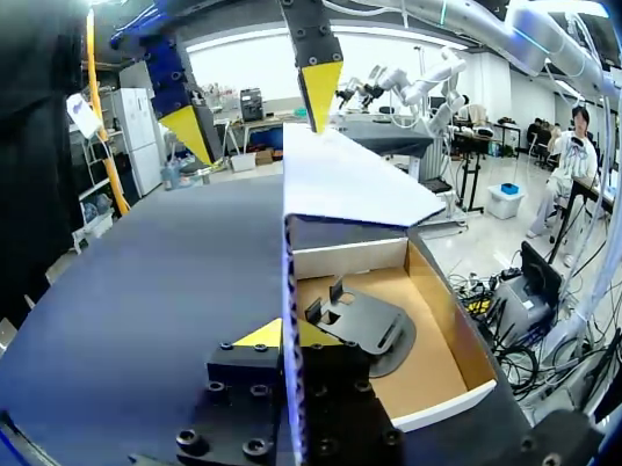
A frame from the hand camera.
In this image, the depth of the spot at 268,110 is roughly 423 cm.
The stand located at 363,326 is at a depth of 19 cm.
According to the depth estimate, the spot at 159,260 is 34 cm from the camera.
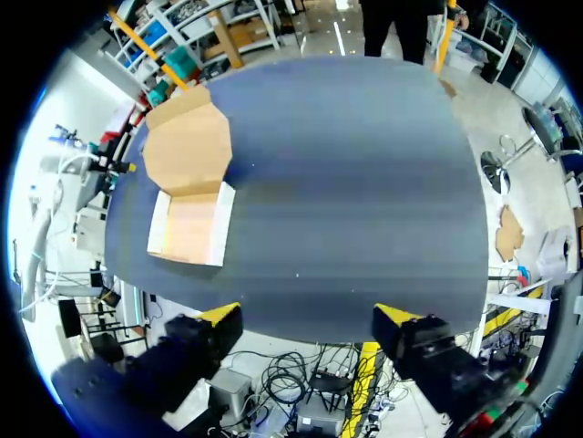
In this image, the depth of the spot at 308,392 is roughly 80 cm.
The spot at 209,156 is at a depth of 27 cm.
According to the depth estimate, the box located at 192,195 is 36 cm from the camera.
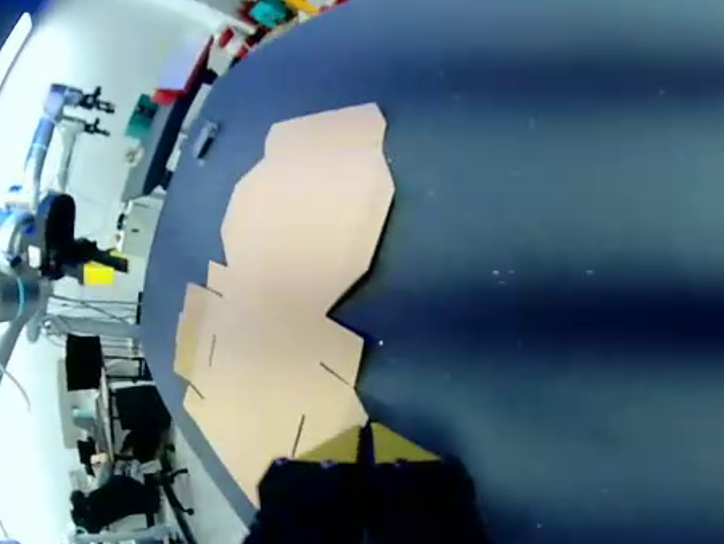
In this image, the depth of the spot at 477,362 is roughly 18 cm.
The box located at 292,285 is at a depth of 30 cm.
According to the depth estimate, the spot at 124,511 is 170 cm from the camera.
